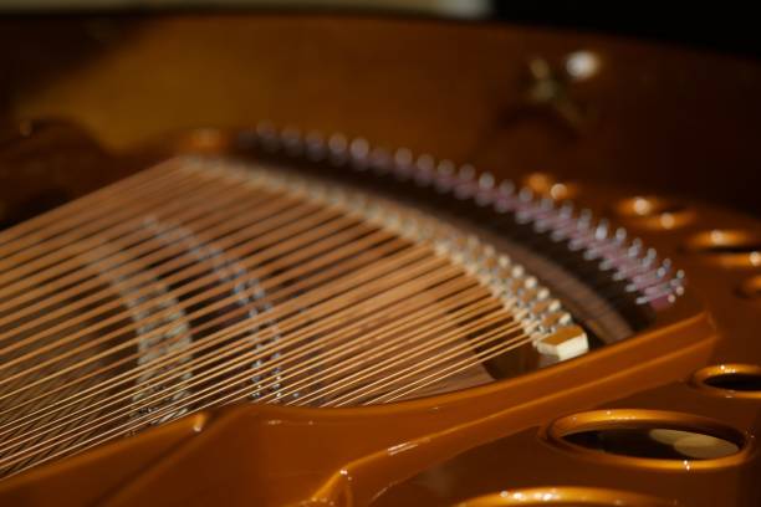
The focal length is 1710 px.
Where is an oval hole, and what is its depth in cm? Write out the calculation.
Location: (649, 439)
Endpoints: (547, 431), (746, 446)
Size in pixels = √((746 − 547)² + (446 − 431)²) = 200 px
Actual size ≈ 10.0 cm
Distance from the camera = focal length × actual size ÷ size in pixels = 1710 × 10.0 ÷ 200 = 85.5 cm
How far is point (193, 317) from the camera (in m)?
1.021
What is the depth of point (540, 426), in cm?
86.6
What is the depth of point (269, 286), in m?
1.081
